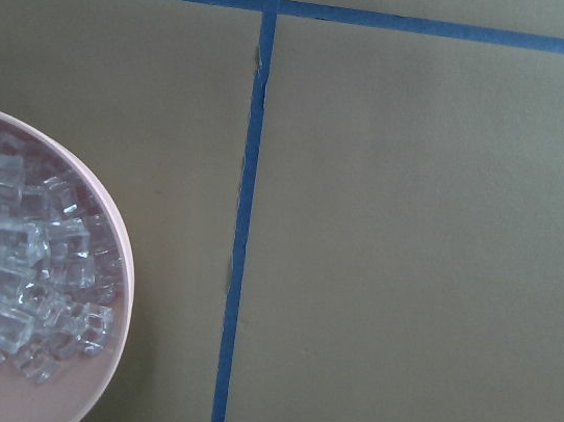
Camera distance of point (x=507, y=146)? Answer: ~34.9 cm
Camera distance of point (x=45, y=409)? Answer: ~29.8 cm
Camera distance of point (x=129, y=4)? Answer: ~32.5 cm
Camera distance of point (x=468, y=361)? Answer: ~36.9 cm
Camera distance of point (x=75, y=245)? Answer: ~28.7 cm
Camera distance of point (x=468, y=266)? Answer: ~35.9 cm
